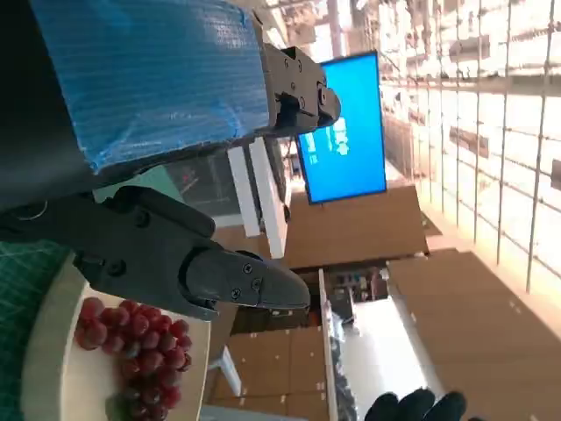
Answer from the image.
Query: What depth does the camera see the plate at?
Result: about 214 mm
